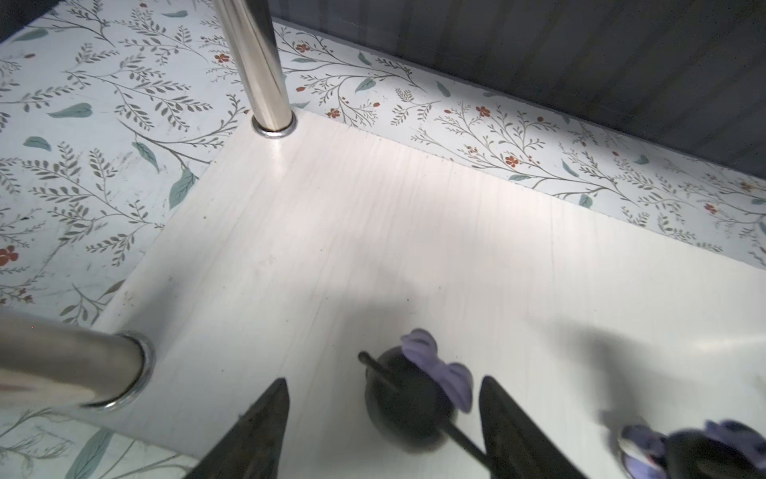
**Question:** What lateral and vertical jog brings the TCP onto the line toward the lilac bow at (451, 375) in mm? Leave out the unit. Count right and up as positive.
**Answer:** (25, 5)

